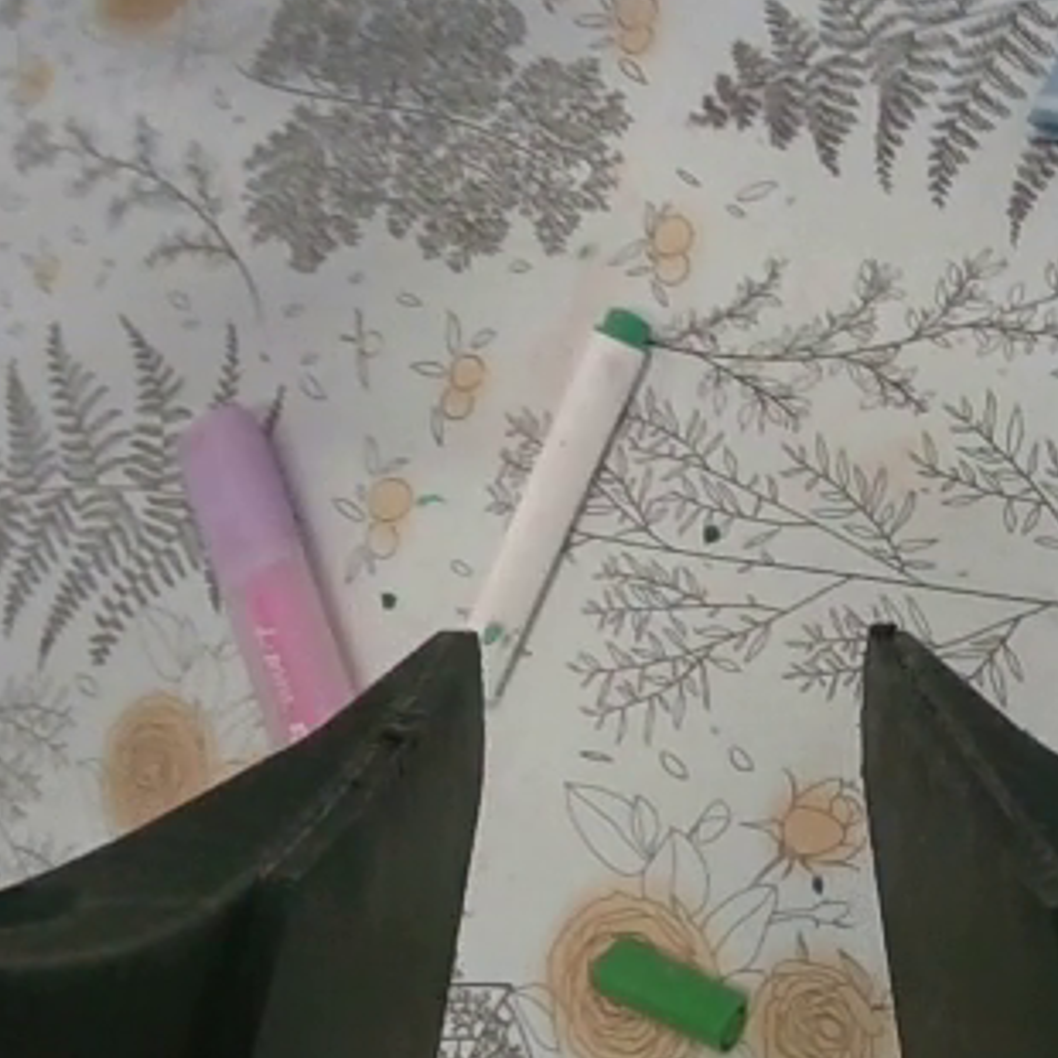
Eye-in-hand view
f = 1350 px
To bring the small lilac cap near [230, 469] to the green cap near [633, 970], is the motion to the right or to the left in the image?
Right
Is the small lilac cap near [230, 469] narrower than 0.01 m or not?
Nope
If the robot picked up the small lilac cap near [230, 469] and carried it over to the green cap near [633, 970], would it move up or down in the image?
Down
